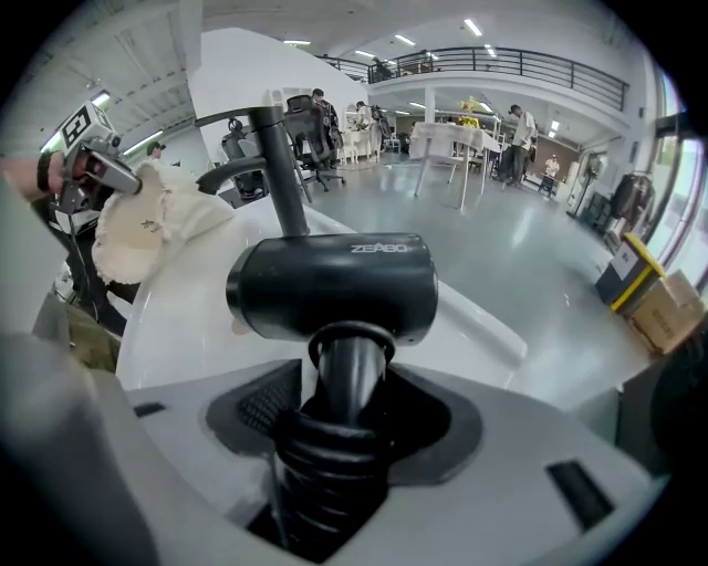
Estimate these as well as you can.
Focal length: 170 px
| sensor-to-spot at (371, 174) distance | 246 cm |
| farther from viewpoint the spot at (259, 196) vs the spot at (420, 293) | the spot at (259, 196) |
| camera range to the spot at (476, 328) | 12 cm |
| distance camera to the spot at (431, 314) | 9 cm |
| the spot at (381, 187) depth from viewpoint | 189 cm |
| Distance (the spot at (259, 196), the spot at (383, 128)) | 308 cm |
